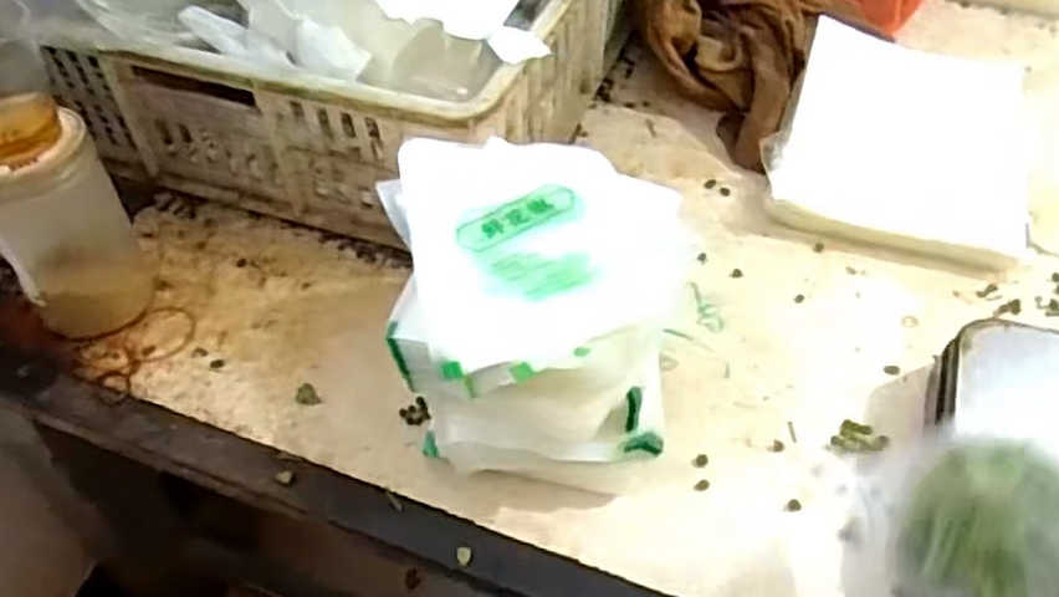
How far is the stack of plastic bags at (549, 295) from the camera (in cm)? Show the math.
Edge pixels: (538, 143), (538, 479)
Physical size: about 17.5 cm
Size in pixels = 479 - 143 = 336 px
Focal length: about 920 px
Distance = focal length * physical size / size in pixels = 920 * 17.5 / 336 = 47.9 cm
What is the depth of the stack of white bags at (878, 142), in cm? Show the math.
Edge pixels: (763, 141), (1028, 197)
Physical size: about 18.9 cm
Size in pixels = sqrt((1028 - 763)^2 + (197 - 141)^2) = 271 px
Distance = focal length * physical size / size in pixels = 920 * 18.9 / 271 = 64.2 cm
